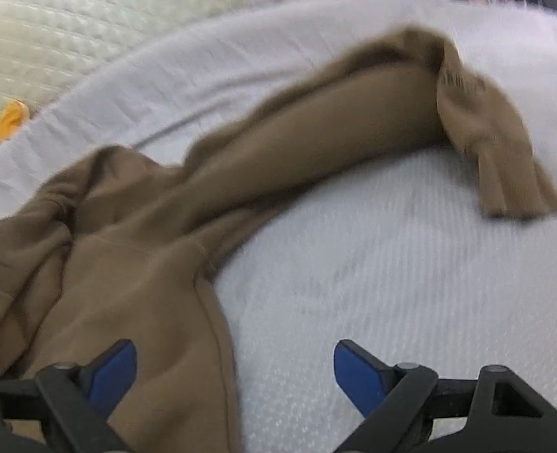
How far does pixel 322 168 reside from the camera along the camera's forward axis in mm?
386

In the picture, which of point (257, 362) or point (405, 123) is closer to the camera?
point (257, 362)

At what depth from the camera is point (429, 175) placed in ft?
1.138

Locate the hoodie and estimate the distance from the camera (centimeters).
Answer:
(131, 262), 33.4 centimeters

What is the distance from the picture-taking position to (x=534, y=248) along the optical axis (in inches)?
9.17

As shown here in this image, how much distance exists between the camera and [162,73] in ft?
2.178

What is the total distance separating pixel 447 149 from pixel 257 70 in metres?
0.440

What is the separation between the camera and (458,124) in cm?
31.7

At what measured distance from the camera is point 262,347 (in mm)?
241

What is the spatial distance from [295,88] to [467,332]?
0.291m

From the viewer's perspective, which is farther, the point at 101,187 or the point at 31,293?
the point at 101,187

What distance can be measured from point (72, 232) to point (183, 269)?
23.0 cm

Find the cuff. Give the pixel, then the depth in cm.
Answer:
(505, 175), 28.3 cm

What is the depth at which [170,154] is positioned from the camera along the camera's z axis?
1.888 ft

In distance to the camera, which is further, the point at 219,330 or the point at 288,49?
the point at 288,49

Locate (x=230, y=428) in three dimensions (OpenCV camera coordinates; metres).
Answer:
(-0.023, 0.104, 0.189)

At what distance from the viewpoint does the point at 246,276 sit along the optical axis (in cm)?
30.6

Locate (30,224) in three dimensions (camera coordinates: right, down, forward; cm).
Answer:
(-26.9, -0.7, 38.2)

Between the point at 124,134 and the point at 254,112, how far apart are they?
332mm
